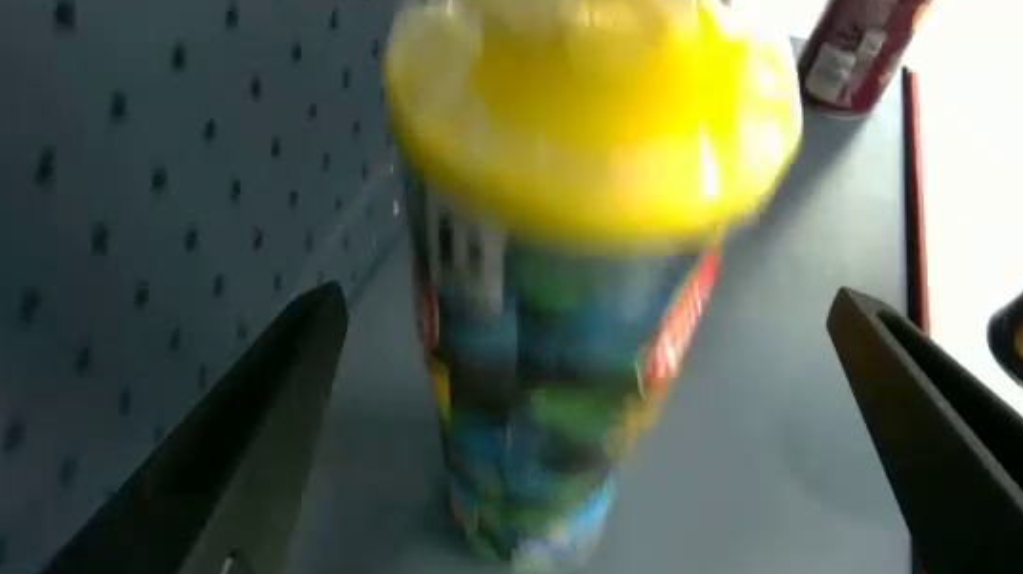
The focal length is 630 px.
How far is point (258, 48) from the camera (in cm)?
21.8
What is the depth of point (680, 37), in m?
0.10
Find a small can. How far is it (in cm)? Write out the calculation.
Position in the image: (857, 44)
Endpoints: (823, 15), (899, 55)
Size in pixels = √((899 - 823)² + (55 - 15)²) = 86 px
Actual size ≈ 5.7 cm
Distance from the camera = focal length × actual size / size in pixels = 630 × 5.7 / 86 = 41.8 cm
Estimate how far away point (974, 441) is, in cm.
8.7
